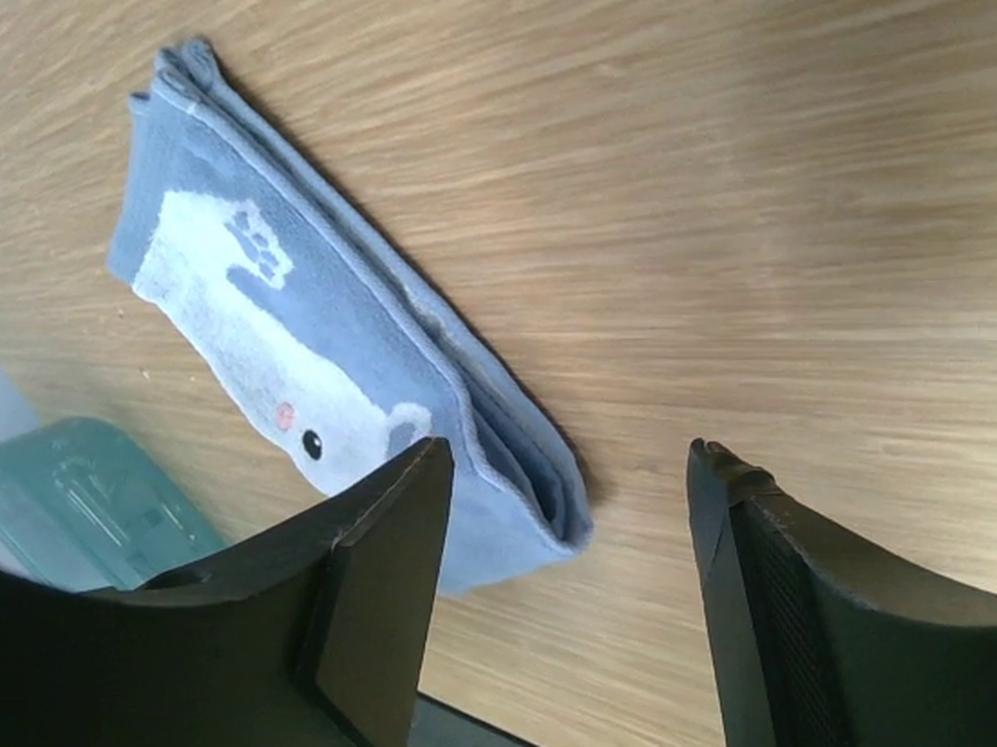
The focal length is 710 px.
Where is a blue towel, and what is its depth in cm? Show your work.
Pixel: (330, 340)
Endpoints: (132, 130), (538, 566)
Apparent span = √((538 - 132)² + (566 - 130)²) = 596 px
True span ≈ 22.8 cm
Depth = focal length · true span / apparent span = 710 · 22.8 / 596 = 27.2 cm
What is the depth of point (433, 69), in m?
0.20
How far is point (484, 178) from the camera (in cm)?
20.9
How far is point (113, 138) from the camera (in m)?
0.31
